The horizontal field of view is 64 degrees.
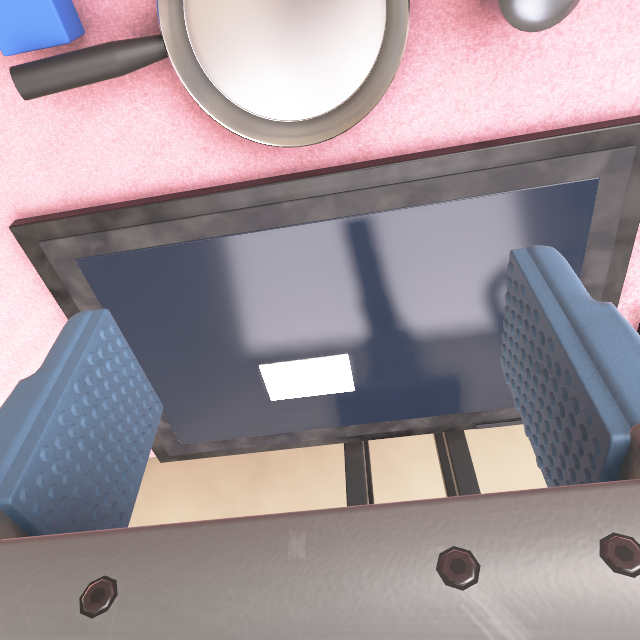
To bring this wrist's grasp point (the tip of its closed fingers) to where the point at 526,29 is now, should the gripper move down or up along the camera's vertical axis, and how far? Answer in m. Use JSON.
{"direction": "up", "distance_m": 0.186}

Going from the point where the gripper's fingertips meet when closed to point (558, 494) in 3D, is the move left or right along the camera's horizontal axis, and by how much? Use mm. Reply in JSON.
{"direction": "right", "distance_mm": 30}

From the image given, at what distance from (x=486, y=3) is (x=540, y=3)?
4.9 centimetres

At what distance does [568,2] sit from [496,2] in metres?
0.041

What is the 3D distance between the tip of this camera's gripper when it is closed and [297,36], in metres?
0.317

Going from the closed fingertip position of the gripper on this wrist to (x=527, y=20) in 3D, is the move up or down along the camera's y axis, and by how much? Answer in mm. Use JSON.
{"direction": "up", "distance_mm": 188}

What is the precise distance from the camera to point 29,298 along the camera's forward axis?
0.529 m

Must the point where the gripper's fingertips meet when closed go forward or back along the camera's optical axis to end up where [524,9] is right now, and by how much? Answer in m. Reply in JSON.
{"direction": "forward", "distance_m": 0.176}

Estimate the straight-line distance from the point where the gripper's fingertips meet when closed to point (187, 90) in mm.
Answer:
312

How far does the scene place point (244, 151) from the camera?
16.89 inches

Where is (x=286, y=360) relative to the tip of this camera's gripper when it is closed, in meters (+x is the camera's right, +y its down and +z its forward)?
(-0.035, 0.040, 0.430)

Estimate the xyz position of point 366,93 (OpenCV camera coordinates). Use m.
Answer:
(0.035, -0.171, 0.386)

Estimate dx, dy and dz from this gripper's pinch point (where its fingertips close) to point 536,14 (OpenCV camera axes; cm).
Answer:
(13.3, -19.0, 17.8)

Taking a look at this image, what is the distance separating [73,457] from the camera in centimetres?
10.2

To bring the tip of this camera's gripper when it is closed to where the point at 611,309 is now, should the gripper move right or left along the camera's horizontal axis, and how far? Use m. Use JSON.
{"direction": "right", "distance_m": 0.055}

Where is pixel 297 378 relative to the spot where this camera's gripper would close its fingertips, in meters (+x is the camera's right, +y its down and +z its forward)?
(-0.024, 0.062, 0.446)

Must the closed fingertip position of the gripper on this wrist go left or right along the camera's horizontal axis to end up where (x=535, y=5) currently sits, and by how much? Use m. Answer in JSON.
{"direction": "right", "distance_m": 0.131}

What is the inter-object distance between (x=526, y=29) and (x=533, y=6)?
0.55 inches

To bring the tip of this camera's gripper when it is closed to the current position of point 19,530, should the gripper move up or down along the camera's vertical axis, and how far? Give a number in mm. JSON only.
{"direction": "down", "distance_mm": 32}

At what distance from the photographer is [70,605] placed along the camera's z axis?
0.204ft
